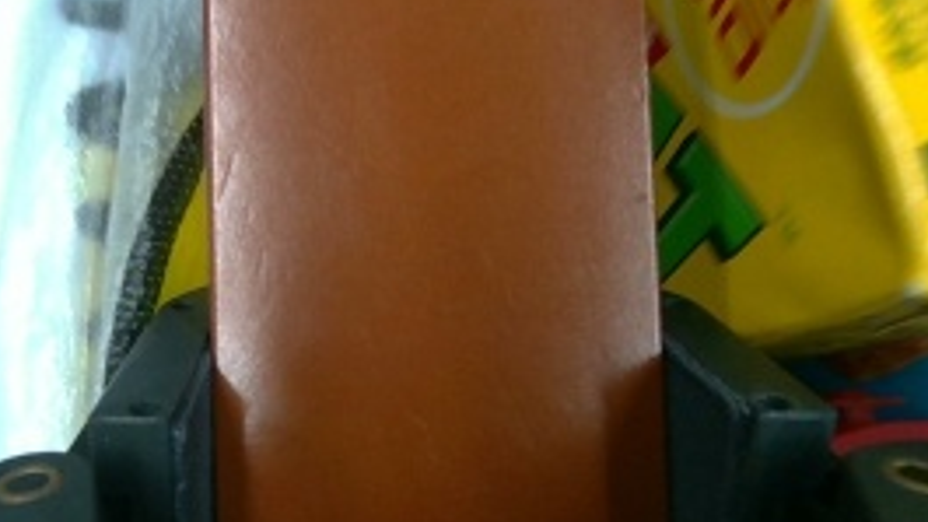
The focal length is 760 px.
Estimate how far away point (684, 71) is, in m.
0.079
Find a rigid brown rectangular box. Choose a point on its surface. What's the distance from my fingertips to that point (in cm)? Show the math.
Where the fingertips would meet: pixel (416, 332), depth ≈ 11.2 cm
Rigid brown rectangular box: pixel (421, 250), depth ≈ 8.0 cm
Ahead = object depth - fingertip depth = 8.0 - 11.2 = -3.2 cm
Right of the fingertips ≈ -0.2 cm
Down from the fingertips ≈ -1.0 cm
Total distance = √(ahead² + right² + down²) = √((-3.2)² + (-0.2)² + (-1.0)²) = 3.4 cm
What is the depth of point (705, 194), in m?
0.078
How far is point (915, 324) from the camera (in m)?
0.084
